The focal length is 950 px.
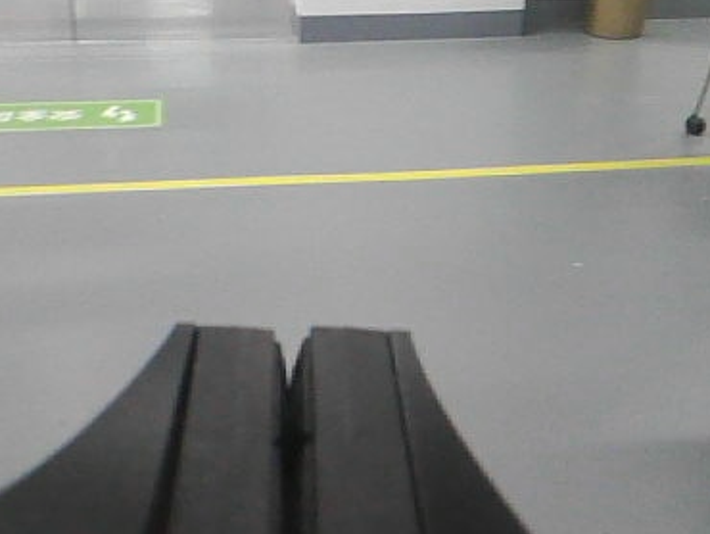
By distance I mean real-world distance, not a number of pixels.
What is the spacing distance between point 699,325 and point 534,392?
0.448 m

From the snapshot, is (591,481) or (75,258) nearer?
(591,481)

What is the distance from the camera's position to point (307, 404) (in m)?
0.106

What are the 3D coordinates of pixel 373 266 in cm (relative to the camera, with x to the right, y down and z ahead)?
(4.0, -0.3, 215.8)

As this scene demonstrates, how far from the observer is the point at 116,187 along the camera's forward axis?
250.7 centimetres

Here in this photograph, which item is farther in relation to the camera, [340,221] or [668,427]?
[340,221]

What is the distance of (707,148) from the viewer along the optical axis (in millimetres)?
2891

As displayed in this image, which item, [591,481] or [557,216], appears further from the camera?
[557,216]

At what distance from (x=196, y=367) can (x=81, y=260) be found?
2.088 metres

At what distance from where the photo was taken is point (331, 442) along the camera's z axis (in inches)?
3.94

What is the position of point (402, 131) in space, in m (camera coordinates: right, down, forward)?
(0.147, -0.424, 2.964)

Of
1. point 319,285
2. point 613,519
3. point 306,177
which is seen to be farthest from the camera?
point 306,177

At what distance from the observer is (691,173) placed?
272.0 cm

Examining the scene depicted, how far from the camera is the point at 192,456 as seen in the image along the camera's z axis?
0.319 ft

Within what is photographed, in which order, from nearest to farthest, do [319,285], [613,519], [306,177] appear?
[613,519], [319,285], [306,177]

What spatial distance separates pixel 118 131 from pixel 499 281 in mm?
1408

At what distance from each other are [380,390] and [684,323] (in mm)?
2002

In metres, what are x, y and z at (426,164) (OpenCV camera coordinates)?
(0.203, -0.292, 2.700)

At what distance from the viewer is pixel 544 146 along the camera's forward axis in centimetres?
286.3

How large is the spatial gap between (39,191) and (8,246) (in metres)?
0.356

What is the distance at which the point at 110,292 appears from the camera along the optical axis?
197.6 centimetres

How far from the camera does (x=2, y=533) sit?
3.09 inches

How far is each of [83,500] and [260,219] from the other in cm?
228.8
